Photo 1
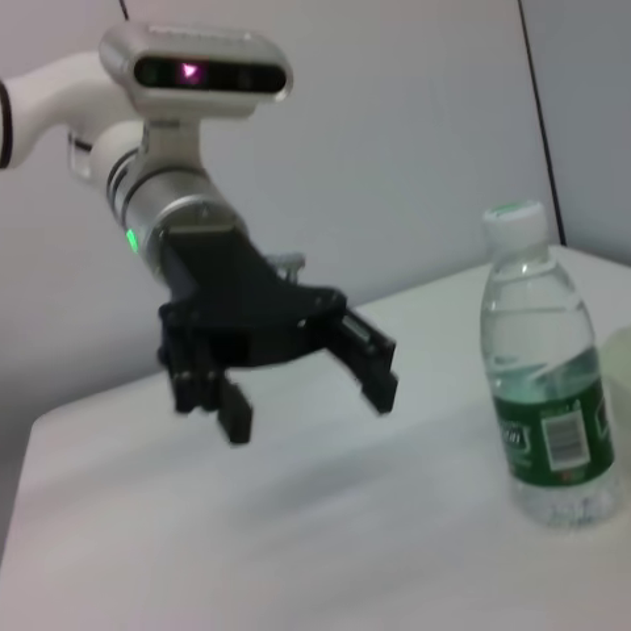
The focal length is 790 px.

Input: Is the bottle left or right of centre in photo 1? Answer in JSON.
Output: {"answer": "right"}
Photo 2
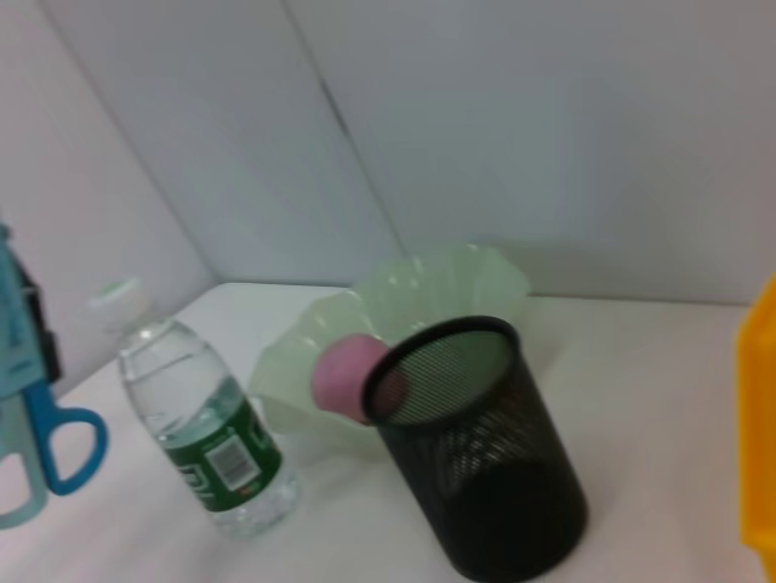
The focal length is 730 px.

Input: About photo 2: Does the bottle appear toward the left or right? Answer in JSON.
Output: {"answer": "left"}
